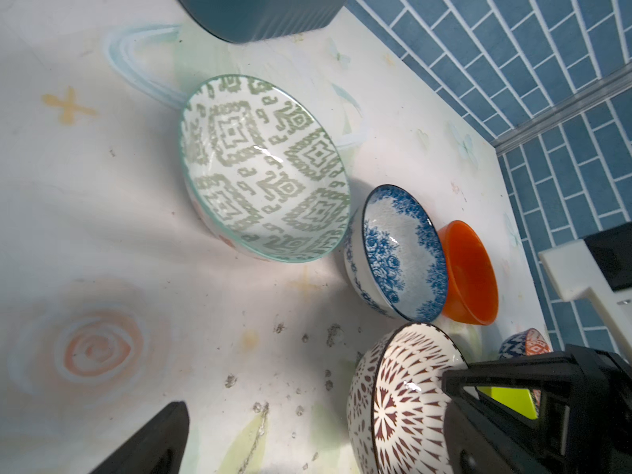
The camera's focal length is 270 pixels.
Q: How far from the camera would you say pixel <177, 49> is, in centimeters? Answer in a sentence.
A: The camera is separated from pixel <177, 49> by 21.9cm.
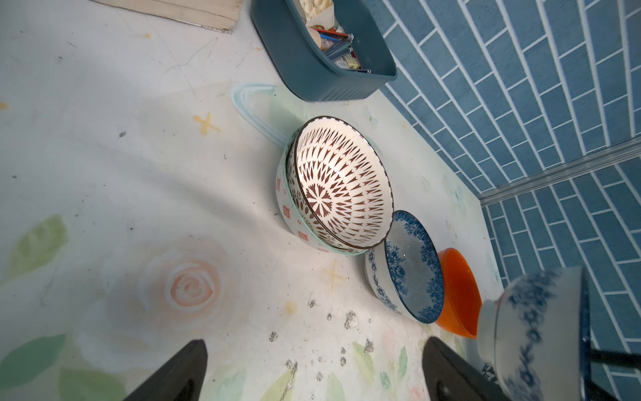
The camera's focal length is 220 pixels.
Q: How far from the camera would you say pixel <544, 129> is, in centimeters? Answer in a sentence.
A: The camera is separated from pixel <544, 129> by 59.4cm.
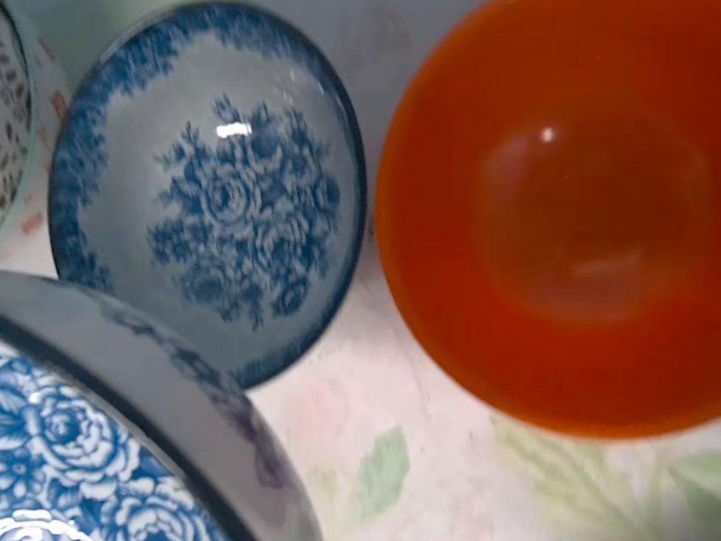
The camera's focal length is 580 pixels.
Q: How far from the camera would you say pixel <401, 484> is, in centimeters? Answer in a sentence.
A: The camera is separated from pixel <401, 484> by 22.5cm.
